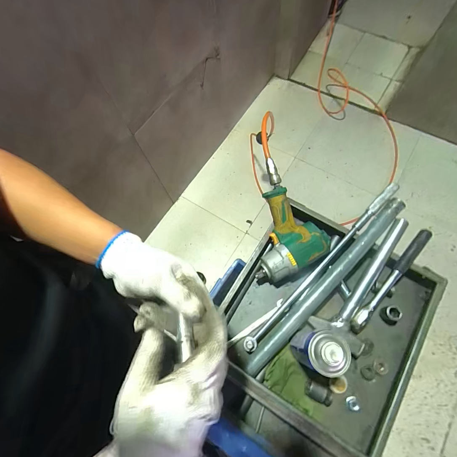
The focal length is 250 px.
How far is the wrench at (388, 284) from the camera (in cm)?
51.6
